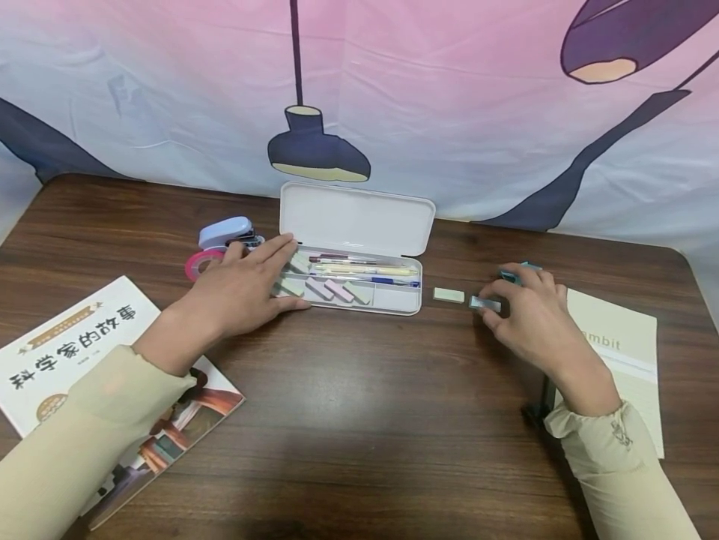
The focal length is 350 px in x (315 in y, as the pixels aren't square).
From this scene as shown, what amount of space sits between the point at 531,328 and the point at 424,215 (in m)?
0.205

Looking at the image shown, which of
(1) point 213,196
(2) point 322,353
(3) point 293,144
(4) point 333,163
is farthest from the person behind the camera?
(1) point 213,196

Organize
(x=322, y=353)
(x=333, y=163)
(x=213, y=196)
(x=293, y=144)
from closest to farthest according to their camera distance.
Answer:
(x=293, y=144) → (x=333, y=163) → (x=322, y=353) → (x=213, y=196)

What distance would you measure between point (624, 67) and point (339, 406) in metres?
0.434

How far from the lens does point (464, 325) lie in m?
0.474

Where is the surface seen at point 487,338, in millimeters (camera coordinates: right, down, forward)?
(172, 101, 467)

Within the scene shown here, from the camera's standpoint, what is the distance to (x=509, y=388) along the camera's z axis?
0.437m

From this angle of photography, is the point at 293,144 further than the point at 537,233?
No

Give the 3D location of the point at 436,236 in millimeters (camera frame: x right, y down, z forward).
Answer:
(120, -58, 544)

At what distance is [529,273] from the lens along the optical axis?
0.417 metres

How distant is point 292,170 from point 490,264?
1.053 ft

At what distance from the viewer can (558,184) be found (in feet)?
1.347

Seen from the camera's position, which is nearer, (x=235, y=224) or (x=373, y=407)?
(x=373, y=407)

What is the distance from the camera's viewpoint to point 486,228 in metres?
0.556

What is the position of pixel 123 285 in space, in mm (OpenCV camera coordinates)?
(-285, 21, 440)

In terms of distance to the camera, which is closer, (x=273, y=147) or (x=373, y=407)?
(x=273, y=147)

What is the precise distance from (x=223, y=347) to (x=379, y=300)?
20.2 centimetres

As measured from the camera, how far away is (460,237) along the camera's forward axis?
0.548 m

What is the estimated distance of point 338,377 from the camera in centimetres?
42.4

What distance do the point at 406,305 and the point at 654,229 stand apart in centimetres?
39.1

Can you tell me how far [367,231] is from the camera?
19.12 inches

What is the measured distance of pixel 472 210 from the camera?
1.586 ft

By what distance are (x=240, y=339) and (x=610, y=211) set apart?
1.675ft
